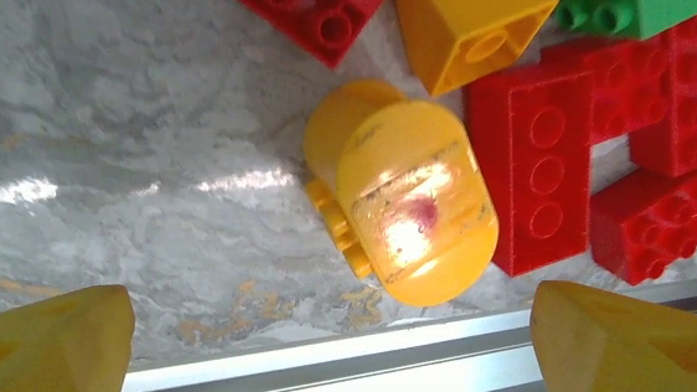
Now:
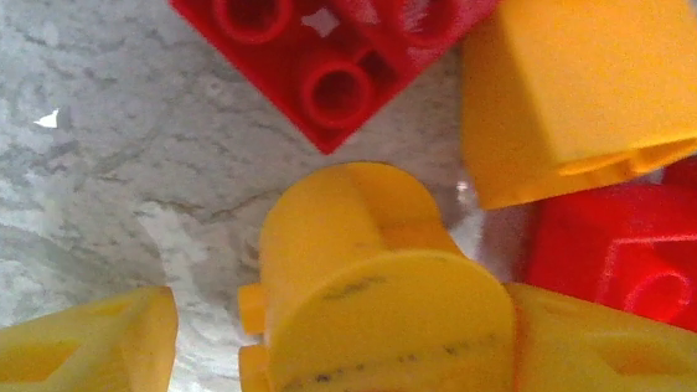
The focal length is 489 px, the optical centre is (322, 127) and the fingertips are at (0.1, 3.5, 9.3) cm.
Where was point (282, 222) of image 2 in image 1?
[311, 129]
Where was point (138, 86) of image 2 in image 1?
[205, 60]
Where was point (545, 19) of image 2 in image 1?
out of view
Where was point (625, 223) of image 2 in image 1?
[514, 81]
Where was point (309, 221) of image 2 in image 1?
[332, 116]
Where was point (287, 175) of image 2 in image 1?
[305, 102]
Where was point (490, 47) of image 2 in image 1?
out of view
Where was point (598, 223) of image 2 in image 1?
[501, 87]
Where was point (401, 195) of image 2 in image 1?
[379, 93]
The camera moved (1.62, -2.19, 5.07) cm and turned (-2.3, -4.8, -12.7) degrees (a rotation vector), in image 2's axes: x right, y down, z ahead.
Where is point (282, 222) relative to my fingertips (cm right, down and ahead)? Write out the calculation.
Match in image 1: (311, 129)
Lens distortion: small
With the camera's turn undone = (311, 129) rotated by (2.3, 4.8, 12.7) degrees = (354, 112)
Disparity in y = 112 - 222 = -110 px
Pixels from centre = 112 - 127 = -15 px
Depth = (focal length * move down - pixels from centre * move ahead) / disparity = (489 * (-2.19) - (-15) * 5.07) / (-110) = (-1070.91 - (-76.05)) / (-110) = -994.86 / (-110) = 9.0 cm
Right of the camera = (x - centre x) * depth / focal length = (282 - 322) * 9.0 / 489 = -0.7 cm
Down from the camera = (y - centre y) * depth / focal length = (222 - 127) * 9.0 / 489 = 1.7 cm
Offset = (right, down, depth) - fingertips = (-0.7, 1.7, 9.0) - (0.1, 3.5, 9.3) = (-0.8, -1.8, -0.3) cm
Between the fingers? maybe
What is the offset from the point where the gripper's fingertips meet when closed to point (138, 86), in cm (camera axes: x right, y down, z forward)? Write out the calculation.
Match in image 1: (205, 60)
Lens distortion: small
With the camera's turn undone = (205, 60) rotated by (2.3, 4.8, 12.7) degrees = (266, 22)
Disparity in x = 266 - 138 = 128 px
Pixels from centre = 266 - 322 = -56 px
Depth = (focal length * move right - pixels from centre * move ahead) / disparity = (489 * 1.62 - (-56) * 5.07) / 128 = (792.18 - (-283.92)) / 128 = 1076.1 / 128 = 8.4 cm
Right of the camera = (x - centre x) * depth / focal length = (138 - 322) * 8.4 / 489 = -3.2 cm
Down from the camera = (y - centre y) * depth / focal length = (86 - 127) * 8.4 / 489 = -0.7 cm
Offset = (right, down, depth) - fingertips = (-3.2, -0.7, 8.4) - (0.1, 3.5, 9.3) = (-3.3, -4.2, -0.9) cm
Between the fingers? no
